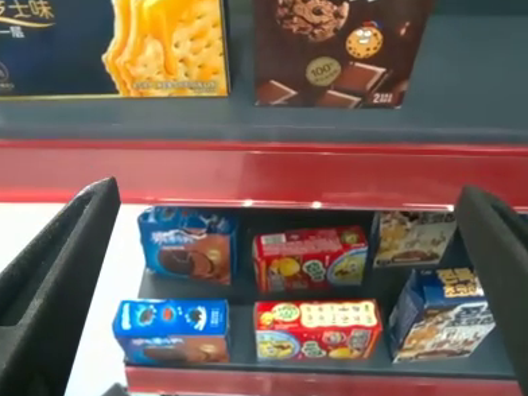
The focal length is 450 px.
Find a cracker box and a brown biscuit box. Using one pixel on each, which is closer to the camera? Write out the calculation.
Cracker box: pixel (303, 329), depth ≈ 52.8 cm
Brown biscuit box: pixel (340, 22), depth ≈ 21.7 cm
Compare the depths: 21.7 < 52.8
Closer: brown biscuit box
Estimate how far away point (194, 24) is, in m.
0.233
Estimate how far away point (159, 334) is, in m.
0.523
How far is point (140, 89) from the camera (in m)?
0.265
